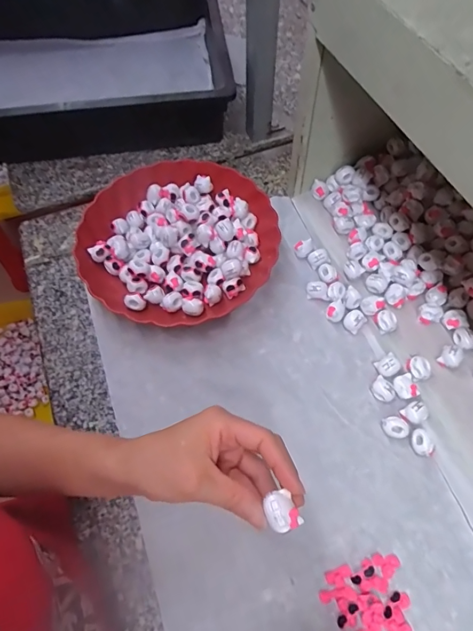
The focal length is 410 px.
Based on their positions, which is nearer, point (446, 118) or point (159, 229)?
point (446, 118)

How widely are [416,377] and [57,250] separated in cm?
46.9

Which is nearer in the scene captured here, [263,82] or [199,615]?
[199,615]

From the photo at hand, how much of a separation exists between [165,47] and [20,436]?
68.1cm

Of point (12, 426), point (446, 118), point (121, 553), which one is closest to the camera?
point (446, 118)

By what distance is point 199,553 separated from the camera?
0.387 m

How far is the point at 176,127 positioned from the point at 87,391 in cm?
38.2

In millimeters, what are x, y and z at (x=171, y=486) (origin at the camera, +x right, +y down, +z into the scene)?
(-44, 114, 271)

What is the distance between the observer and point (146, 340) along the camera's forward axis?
0.482 meters

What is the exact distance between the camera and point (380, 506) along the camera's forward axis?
1.316ft

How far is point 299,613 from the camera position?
36.1cm

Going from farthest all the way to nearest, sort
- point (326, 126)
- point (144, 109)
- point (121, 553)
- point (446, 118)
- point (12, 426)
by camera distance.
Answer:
point (144, 109) → point (326, 126) → point (121, 553) → point (12, 426) → point (446, 118)

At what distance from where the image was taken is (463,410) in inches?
16.72

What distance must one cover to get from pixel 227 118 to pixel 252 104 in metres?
0.077

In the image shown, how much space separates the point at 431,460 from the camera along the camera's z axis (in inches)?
16.31

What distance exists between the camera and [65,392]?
455 mm

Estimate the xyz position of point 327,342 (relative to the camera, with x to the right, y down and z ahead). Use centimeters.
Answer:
(10.7, 3.2, 47.9)

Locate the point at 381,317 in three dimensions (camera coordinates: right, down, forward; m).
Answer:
(0.165, 0.003, 0.464)

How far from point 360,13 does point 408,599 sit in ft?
1.623

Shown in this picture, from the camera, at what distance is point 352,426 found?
43.7 centimetres

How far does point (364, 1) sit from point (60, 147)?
44.0cm

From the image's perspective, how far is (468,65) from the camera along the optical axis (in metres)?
0.250
